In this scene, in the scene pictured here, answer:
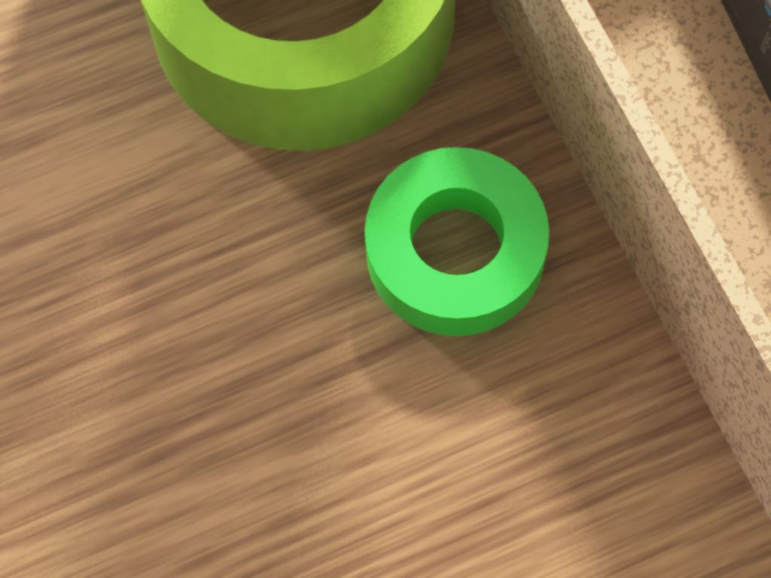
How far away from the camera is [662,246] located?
0.540 meters

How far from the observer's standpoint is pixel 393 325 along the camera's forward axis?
57.7 cm

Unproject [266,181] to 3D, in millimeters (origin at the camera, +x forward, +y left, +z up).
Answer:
(596, 42, 38)

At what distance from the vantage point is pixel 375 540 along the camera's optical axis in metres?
0.551

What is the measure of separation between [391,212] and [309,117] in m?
0.043

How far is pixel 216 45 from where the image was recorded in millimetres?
561

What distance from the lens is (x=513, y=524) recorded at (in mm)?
552

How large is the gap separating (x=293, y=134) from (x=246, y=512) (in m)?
0.133

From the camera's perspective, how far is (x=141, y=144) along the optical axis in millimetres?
602

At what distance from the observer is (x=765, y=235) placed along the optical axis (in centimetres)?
58.2

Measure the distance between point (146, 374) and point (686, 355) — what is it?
0.183m

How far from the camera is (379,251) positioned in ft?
1.856

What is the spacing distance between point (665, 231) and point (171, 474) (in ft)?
0.594

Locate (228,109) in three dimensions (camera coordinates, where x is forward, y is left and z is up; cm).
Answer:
(58.1, 5.4, 6.2)

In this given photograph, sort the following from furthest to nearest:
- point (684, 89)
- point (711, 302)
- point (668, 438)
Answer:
1. point (684, 89)
2. point (668, 438)
3. point (711, 302)

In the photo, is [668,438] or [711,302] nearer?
[711,302]

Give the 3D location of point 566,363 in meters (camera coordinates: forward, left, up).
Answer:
(0.571, -0.062, -0.025)

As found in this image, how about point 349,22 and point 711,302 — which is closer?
point 711,302

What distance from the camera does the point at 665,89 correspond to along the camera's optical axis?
60.2 cm

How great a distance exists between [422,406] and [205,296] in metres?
0.085

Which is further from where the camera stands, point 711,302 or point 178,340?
point 178,340

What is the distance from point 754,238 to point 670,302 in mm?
47

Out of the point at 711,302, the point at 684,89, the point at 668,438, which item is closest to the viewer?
the point at 711,302
